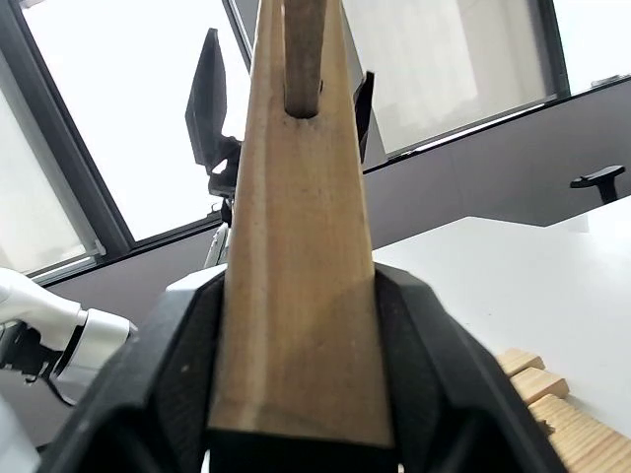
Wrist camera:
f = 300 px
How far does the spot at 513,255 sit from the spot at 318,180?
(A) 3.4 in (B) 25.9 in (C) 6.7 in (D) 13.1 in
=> (B) 25.9 in
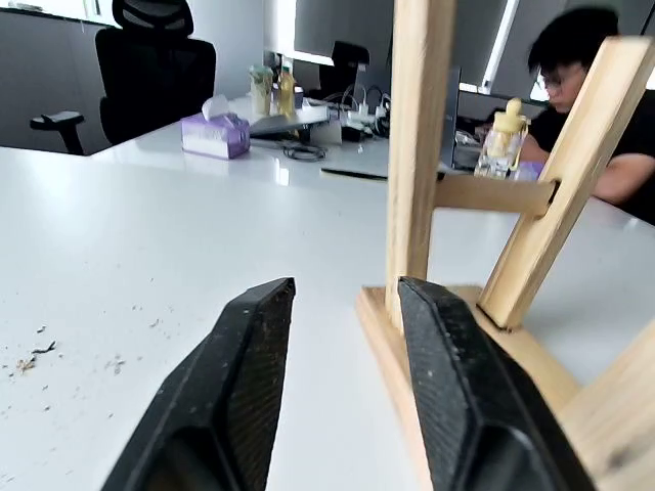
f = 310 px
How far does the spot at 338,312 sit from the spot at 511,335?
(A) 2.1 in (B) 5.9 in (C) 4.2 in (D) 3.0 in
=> (B) 5.9 in
